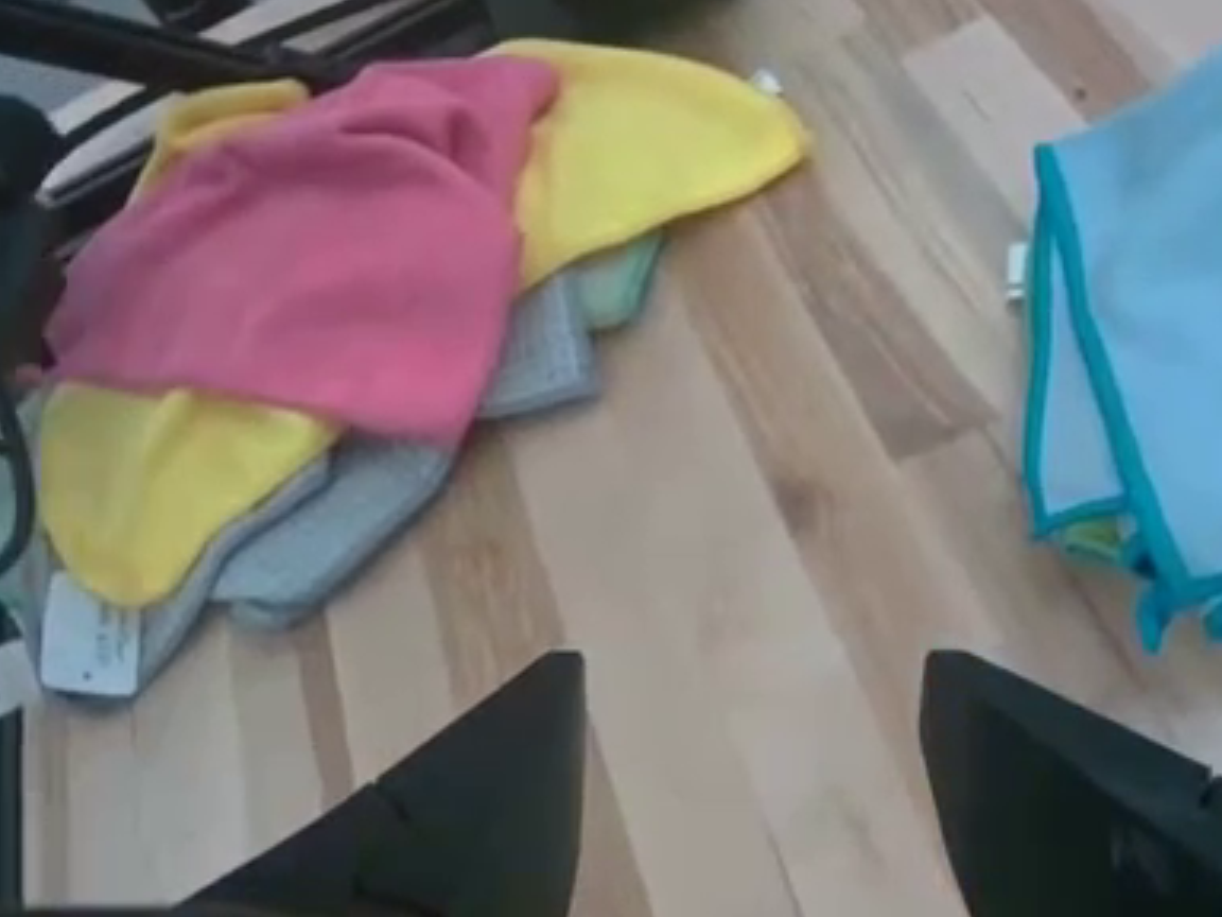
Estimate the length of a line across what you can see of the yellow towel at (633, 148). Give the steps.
Actual span ≈ 11.7 cm
Endpoints: (530, 161), (802, 127)
Apparent span = √((802 - 530)² + (161 - 127)²) = 274 px
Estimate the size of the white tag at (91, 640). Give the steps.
Actual span ≈ 3.8 cm
Endpoints: (87, 691), (95, 596)
Apparent span = √((95 - 87)² + (691 - 596)²) = 95 px
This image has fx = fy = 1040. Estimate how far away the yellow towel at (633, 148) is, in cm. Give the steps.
Depth = focal length × actual span / apparent span = 1040 × 11.7 / 274 = 44.4 cm
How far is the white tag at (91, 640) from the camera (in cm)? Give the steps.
Depth = focal length × actual span / apparent span = 1040 × 3.8 / 95 = 41.6 cm
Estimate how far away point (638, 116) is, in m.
0.451
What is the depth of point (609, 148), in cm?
44.3
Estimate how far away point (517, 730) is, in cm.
8.3
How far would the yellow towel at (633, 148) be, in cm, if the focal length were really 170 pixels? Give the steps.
Depth = focal length × actual span / apparent span = 170 × 11.7 / 274 = 7.3 cm
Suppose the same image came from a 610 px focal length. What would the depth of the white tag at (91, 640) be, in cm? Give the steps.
Depth = focal length × actual span / apparent span = 610 × 3.8 / 95 = 24.4 cm
